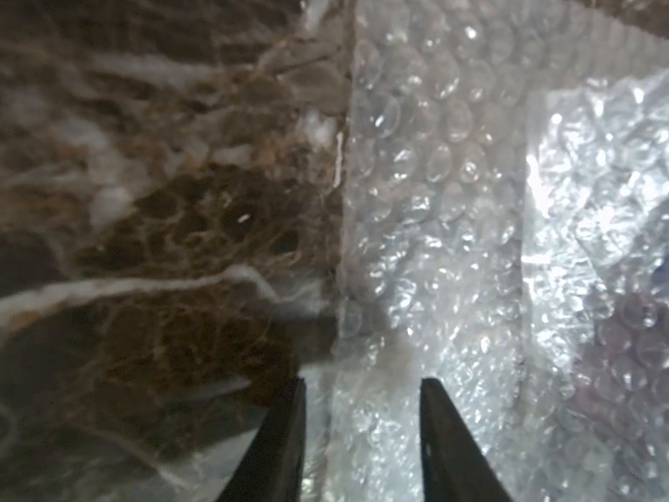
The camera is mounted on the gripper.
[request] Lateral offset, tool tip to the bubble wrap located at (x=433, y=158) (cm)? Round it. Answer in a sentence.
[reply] The lateral offset of the bubble wrap located at (x=433, y=158) from the gripper fingertips is 2 cm to the right.
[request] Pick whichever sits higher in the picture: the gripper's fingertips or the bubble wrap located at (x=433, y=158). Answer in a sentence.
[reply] The bubble wrap located at (x=433, y=158) is higher in the picture.
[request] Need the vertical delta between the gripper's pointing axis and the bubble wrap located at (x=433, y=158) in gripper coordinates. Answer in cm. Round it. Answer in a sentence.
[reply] In the eye-in-hand camera, the up/down gap between the gripper's aim and the bubble wrap located at (x=433, y=158) is 5 cm up.
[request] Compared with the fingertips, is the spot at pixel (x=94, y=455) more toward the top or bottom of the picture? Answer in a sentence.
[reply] The spot at pixel (x=94, y=455) is nearer the bottom of the picture than the fingertips.
